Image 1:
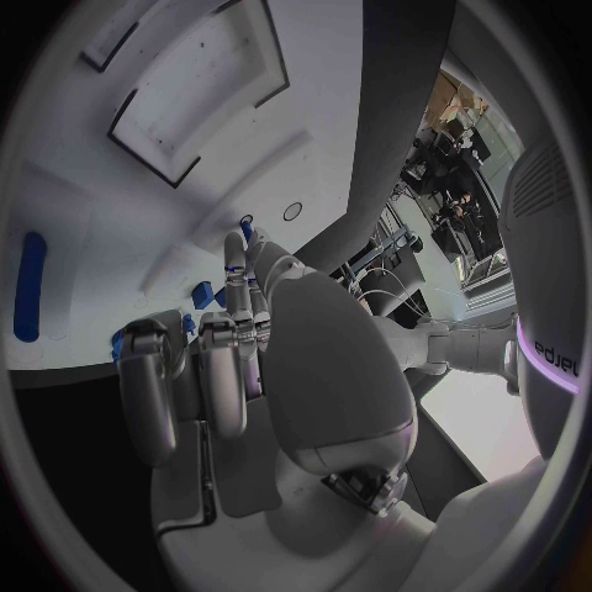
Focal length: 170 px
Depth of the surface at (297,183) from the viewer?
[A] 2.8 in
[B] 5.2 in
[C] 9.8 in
B
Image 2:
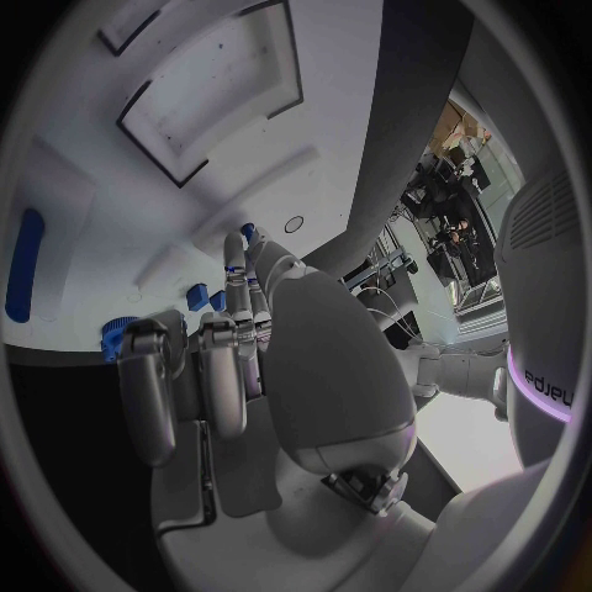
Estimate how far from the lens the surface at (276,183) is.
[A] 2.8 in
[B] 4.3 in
B
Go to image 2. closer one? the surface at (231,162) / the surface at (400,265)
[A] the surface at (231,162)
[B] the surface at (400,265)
A
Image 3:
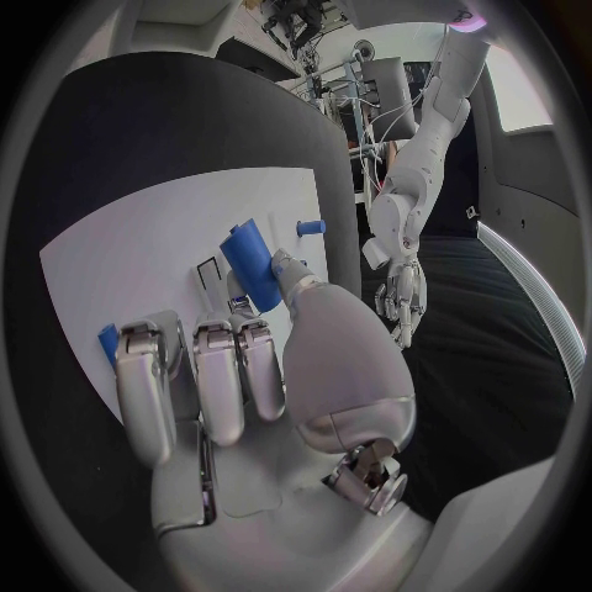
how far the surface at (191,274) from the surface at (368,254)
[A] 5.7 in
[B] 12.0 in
B
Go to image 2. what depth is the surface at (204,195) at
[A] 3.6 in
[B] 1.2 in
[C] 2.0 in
A
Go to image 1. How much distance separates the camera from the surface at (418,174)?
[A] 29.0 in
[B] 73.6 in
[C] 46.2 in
B
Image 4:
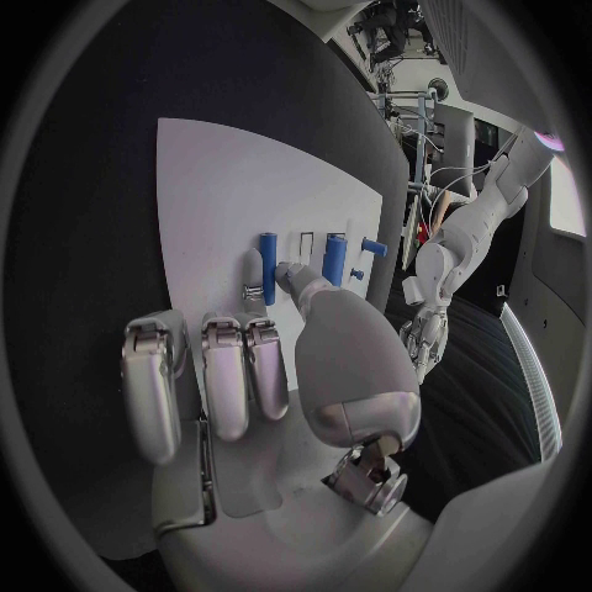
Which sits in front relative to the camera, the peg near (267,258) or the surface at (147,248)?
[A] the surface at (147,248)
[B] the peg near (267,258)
A
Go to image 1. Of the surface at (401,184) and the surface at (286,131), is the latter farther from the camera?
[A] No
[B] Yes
A
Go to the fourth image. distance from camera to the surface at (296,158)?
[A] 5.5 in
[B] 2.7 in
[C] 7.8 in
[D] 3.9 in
A
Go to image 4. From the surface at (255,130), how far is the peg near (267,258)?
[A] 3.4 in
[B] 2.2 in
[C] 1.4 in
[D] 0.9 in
A
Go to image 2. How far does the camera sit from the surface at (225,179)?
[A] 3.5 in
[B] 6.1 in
A
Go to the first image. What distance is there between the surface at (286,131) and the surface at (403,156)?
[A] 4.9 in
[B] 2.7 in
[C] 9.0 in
C
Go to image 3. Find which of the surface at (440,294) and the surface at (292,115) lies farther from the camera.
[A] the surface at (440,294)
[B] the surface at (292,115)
A
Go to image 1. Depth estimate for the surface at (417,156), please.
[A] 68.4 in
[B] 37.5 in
A
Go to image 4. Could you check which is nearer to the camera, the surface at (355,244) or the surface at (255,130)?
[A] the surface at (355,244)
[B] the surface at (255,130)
B
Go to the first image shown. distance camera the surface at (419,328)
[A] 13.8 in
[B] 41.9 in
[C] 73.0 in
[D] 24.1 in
A
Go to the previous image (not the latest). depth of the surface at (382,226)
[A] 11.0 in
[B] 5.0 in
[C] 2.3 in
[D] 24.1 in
A
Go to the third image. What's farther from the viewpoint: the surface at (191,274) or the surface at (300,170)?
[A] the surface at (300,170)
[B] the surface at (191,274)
A
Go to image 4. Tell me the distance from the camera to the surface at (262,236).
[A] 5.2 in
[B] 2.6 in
A
